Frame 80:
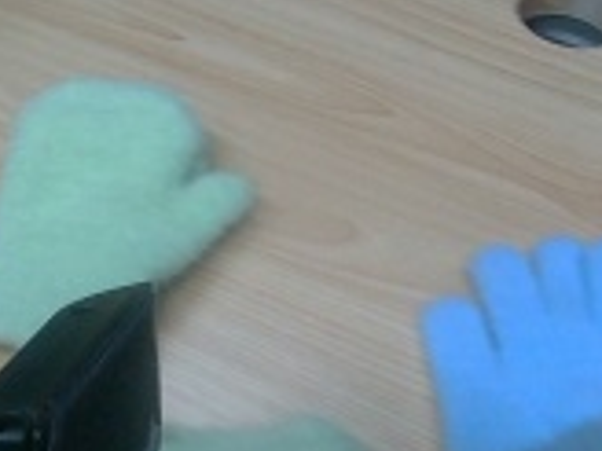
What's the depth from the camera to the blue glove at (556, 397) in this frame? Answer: Maybe 22.4 centimetres.
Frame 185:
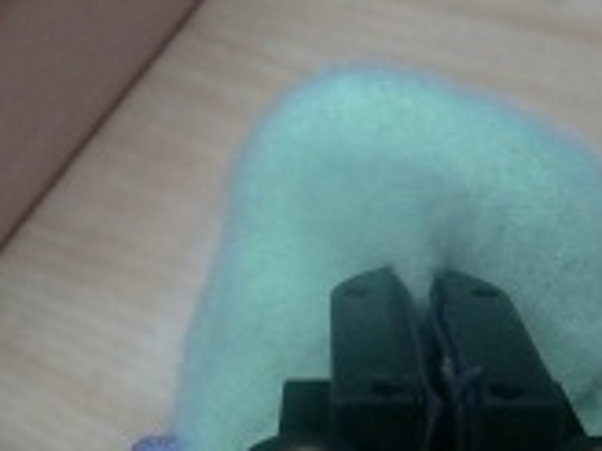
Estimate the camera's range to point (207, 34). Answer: Roughly 32.3 centimetres from the viewpoint.
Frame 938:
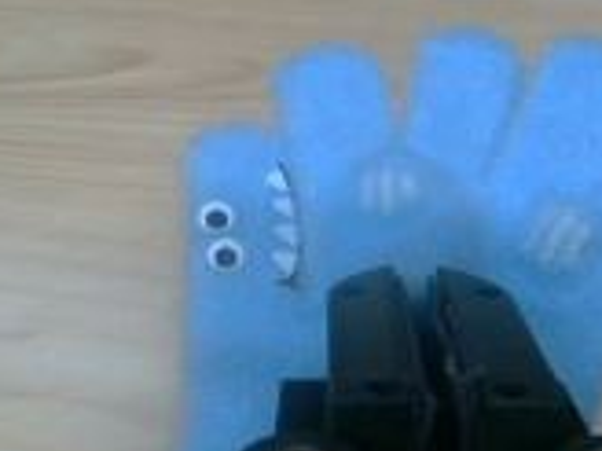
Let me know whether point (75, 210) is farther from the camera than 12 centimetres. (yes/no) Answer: yes
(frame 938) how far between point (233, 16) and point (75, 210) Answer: Roughly 8.2 centimetres.
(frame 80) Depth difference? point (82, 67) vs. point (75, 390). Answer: That's about 26.5 centimetres.
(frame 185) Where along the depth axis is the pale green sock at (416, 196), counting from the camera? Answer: Roughly 9.5 centimetres from the viewpoint.
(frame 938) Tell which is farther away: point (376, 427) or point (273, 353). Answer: The more distant is point (273, 353).
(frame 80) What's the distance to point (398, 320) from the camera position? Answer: Around 25.5 centimetres.
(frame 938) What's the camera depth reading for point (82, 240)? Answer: I'd say 21.2 centimetres.
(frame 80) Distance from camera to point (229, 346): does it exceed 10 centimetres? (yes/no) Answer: yes
